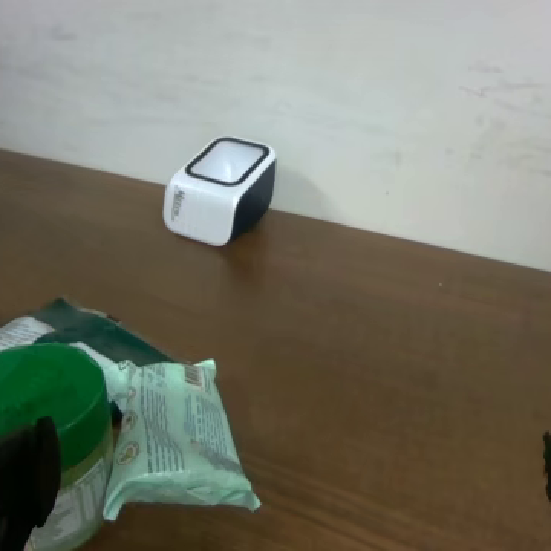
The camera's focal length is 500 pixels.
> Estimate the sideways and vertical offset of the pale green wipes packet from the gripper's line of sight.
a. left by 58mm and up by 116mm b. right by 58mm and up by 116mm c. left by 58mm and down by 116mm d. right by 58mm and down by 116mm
c
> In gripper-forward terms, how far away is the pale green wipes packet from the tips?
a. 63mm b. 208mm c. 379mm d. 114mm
d
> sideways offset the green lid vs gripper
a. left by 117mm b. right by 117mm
a
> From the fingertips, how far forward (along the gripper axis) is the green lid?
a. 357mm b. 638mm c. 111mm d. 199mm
c
